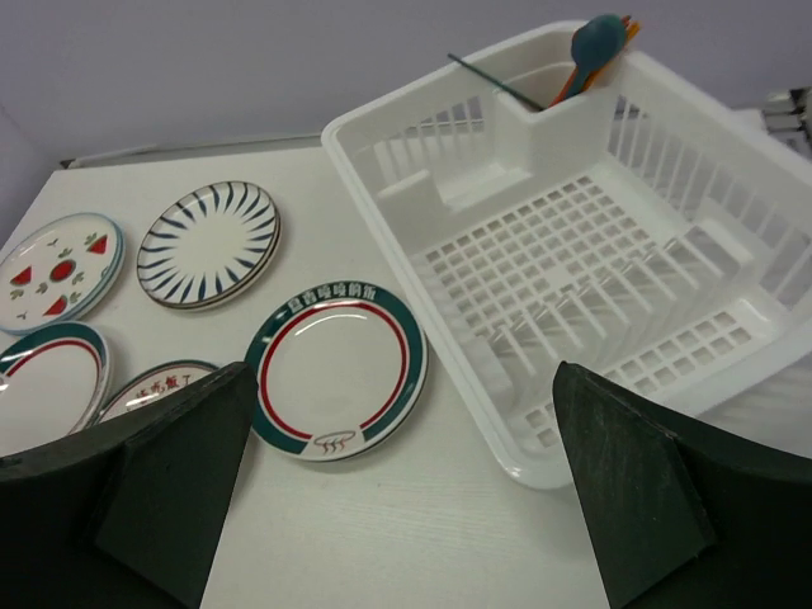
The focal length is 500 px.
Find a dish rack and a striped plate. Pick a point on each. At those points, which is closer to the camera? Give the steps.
Dish rack: at (618, 231), depth ~ 53.3 cm
Striped plate: at (209, 246), depth ~ 65.8 cm
Depths: 53.3 < 65.8
Answer: dish rack
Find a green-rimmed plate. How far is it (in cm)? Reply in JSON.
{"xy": [339, 355], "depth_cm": 53.3}
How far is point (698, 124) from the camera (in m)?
0.428
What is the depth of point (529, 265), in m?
0.534
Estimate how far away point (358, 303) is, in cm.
55.1
